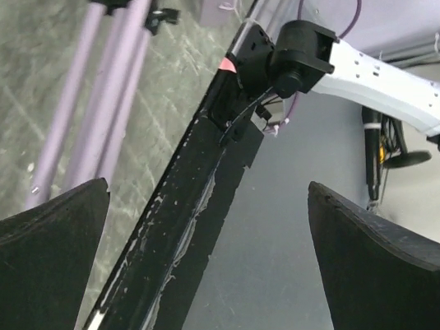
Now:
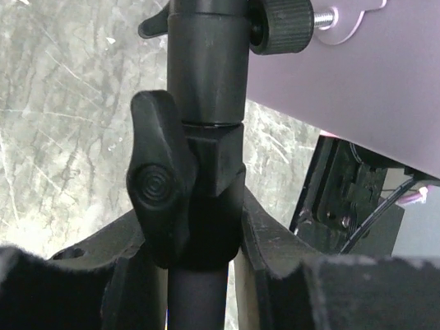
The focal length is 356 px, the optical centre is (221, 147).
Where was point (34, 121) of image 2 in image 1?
out of view
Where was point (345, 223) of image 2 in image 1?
[227, 126]
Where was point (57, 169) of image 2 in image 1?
[51, 12]
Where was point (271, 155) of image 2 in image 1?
[188, 65]
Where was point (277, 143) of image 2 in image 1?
[193, 60]
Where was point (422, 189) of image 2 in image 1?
[275, 127]
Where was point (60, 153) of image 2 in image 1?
[55, 3]
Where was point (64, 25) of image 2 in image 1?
out of view
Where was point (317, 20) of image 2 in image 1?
out of view
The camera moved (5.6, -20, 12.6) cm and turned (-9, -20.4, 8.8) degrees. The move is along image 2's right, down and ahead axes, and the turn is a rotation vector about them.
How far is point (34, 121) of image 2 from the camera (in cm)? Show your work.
Same point in image 1: out of view, so can't triangulate
Depth by eye ≈ 26.0 cm
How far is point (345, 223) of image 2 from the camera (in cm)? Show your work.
Same point in image 1: (227, 126)
Lens distortion: small
Corrected for the turn = (227, 126) rotated by (9, 20.4, -8.8) degrees = (353, 54)
Shift in y = 54 − 223 = -169 px
Pixels from centre = 54 − 147 = -93 px
Depth = (focal length × move down − pixels from centre × move ahead) ÷ shift = (356 × (-20) − (-93) × 12.6) ÷ (-169) = (-7120 − (-1171.8)) ÷ (-169) = -5948.2 ÷ (-169) = 35.2 cm
